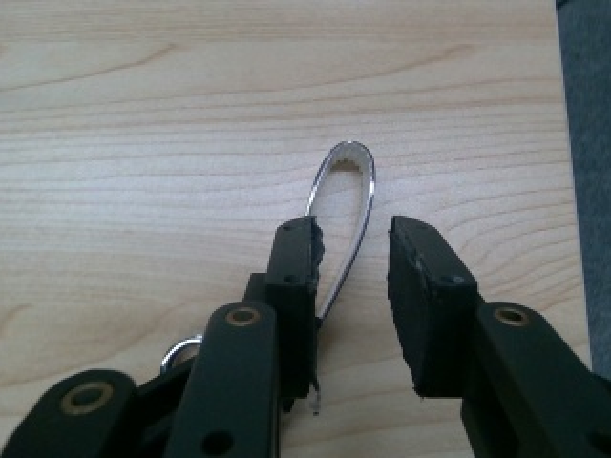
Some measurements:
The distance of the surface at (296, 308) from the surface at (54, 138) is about 12.5 centimeters.
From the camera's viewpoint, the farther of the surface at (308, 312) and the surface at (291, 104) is the surface at (291, 104).
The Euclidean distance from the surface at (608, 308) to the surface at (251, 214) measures 90.6 centimeters.
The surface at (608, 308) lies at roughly 79.2 centimeters from the camera.
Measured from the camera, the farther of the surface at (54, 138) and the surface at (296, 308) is the surface at (54, 138).
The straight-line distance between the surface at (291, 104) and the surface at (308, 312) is 9.8 centimeters.
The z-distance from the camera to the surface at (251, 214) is 14.8 centimeters.
